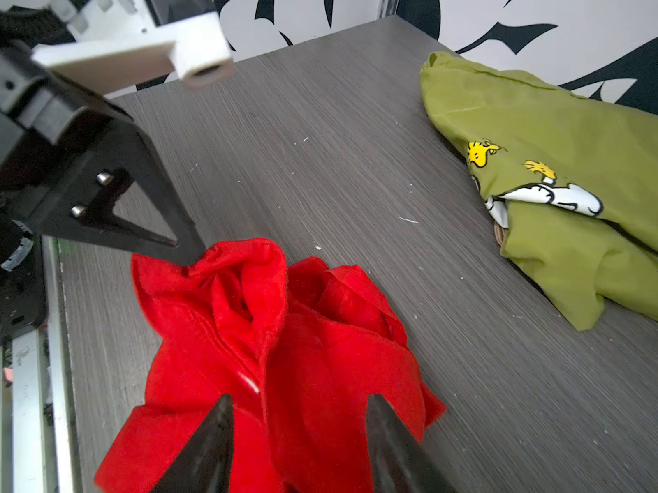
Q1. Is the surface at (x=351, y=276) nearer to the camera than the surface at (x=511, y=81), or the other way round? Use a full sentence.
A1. Checking the surface at (x=511, y=81) against the surface at (x=351, y=276), the one with less depth is the surface at (x=351, y=276).

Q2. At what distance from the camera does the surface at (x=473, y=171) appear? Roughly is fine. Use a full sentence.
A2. Judging by eye, the surface at (x=473, y=171) is 32 centimetres from the camera.

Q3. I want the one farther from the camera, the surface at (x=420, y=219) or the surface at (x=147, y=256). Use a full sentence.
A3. From the camera's viewpoint, the farther of the surface at (x=420, y=219) and the surface at (x=147, y=256) is the surface at (x=420, y=219).

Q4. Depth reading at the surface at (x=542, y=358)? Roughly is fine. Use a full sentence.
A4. The surface at (x=542, y=358) appears at a camera distance of 27 centimetres.

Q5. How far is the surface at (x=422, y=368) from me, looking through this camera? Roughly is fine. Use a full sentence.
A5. In camera coordinates, the surface at (x=422, y=368) has a depth of 26 centimetres.

